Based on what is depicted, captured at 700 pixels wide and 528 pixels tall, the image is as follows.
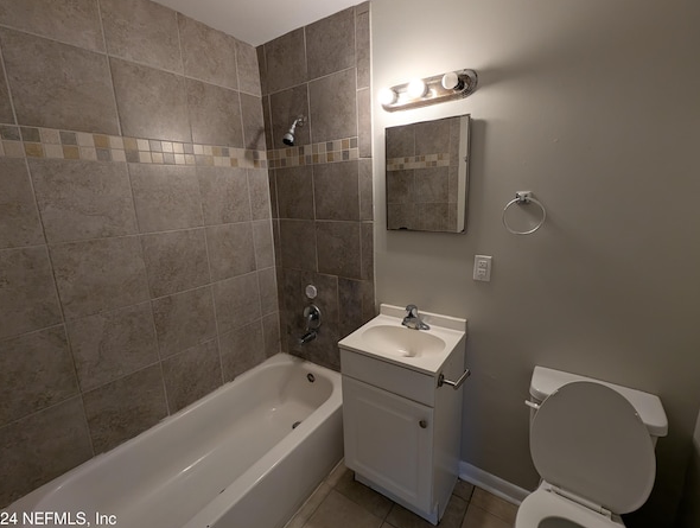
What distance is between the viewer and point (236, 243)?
200 centimetres

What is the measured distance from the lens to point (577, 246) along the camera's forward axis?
127cm

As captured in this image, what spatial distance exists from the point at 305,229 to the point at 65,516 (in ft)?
5.73

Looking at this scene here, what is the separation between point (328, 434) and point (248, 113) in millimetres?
1954

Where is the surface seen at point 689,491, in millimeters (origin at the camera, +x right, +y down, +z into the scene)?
(1239, 829, 1187)

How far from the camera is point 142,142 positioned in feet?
5.00

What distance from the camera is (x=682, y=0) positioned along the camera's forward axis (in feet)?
3.29

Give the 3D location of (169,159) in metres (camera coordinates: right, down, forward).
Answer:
(-0.93, -0.54, 1.63)

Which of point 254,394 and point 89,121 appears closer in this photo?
point 89,121

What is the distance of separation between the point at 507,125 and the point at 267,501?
1915mm

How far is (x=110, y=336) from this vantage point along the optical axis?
1.51 metres

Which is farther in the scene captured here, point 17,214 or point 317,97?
point 317,97

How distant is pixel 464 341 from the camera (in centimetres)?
159

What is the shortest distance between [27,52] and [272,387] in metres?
2.12

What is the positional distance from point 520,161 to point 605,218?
381mm

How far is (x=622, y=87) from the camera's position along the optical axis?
1.12 metres

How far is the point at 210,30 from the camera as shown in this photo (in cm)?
174

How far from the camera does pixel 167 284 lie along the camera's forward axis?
66.6 inches

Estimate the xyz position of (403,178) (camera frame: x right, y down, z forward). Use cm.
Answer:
(27, -43, 161)

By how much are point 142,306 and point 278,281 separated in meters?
0.88

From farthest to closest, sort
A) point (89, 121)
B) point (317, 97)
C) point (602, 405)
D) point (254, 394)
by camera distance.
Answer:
point (254, 394), point (317, 97), point (89, 121), point (602, 405)

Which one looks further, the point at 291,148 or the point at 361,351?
the point at 291,148

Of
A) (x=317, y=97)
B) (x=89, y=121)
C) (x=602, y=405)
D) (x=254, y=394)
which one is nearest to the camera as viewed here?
(x=602, y=405)
